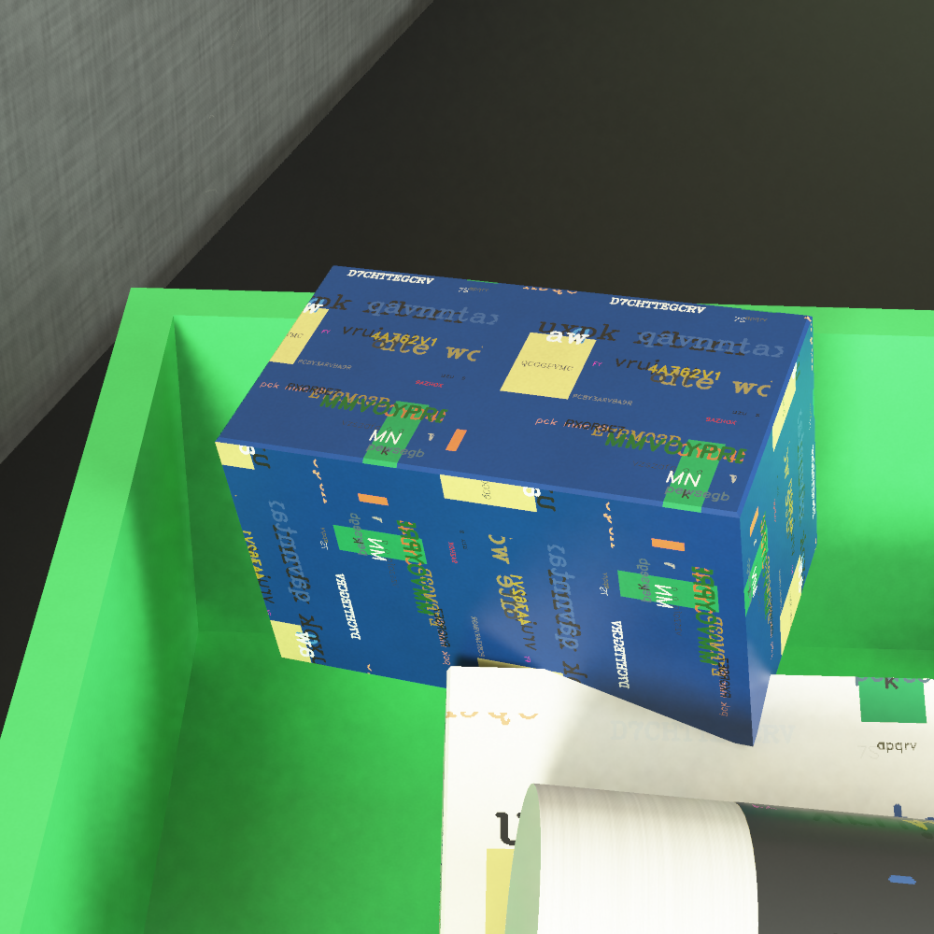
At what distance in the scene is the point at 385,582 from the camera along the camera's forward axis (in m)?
0.418

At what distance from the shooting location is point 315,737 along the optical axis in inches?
21.20

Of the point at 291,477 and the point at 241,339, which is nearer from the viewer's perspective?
the point at 291,477

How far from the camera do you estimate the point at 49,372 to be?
0.697m

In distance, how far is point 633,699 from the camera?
414mm

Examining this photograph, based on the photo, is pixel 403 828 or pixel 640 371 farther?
pixel 403 828

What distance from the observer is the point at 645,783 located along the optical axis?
40.8 cm

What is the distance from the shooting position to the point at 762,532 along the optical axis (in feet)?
1.273

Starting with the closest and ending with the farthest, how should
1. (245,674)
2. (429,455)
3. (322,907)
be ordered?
(429,455)
(322,907)
(245,674)

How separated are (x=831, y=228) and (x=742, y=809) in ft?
1.588

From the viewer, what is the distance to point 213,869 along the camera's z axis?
19.60 inches

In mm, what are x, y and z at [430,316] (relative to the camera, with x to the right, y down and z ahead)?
(-9, -35, 427)

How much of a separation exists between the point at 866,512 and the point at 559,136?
14.31 inches

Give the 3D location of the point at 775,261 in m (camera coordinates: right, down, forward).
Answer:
(0.130, -0.087, 0.772)

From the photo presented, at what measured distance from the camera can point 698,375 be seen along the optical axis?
0.397 metres

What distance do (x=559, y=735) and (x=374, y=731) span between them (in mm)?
139

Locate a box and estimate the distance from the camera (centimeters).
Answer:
(533, 488), 37.9 centimeters

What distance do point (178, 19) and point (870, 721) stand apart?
17.63 inches
